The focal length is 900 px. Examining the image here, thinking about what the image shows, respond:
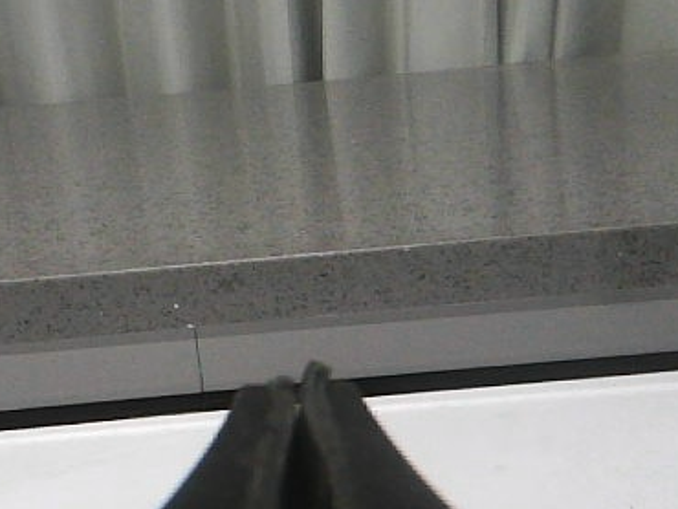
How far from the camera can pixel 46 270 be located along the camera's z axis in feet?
1.712

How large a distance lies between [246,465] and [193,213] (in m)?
0.524

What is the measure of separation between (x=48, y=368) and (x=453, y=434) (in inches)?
9.57

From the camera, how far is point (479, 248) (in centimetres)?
51.8

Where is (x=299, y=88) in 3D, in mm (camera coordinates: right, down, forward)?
(-48, -200, 1078)

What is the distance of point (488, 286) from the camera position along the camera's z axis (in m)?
0.527

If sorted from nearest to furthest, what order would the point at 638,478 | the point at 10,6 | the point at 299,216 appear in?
the point at 638,478 < the point at 299,216 < the point at 10,6

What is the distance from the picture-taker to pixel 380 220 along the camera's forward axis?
56.5 cm

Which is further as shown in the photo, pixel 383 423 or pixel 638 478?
pixel 383 423

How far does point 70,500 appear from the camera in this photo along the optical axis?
0.472 metres

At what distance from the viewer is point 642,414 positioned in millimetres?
516

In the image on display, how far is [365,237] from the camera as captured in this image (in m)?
0.537

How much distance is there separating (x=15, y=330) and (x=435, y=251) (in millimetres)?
248

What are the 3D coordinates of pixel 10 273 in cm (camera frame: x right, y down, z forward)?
(-19.3, 1.1, 52.0)

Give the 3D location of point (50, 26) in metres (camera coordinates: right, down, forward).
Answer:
(-0.350, -0.277, 1.073)

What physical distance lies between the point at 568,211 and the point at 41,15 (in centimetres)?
76.6

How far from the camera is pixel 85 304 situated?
51.6cm

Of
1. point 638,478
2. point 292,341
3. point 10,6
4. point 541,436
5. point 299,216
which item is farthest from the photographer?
point 10,6

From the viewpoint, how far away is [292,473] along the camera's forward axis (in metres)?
0.107

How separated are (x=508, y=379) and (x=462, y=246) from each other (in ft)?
0.323

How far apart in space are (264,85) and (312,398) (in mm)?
1057

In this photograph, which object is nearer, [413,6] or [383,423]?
[383,423]

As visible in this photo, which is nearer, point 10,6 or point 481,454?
point 481,454
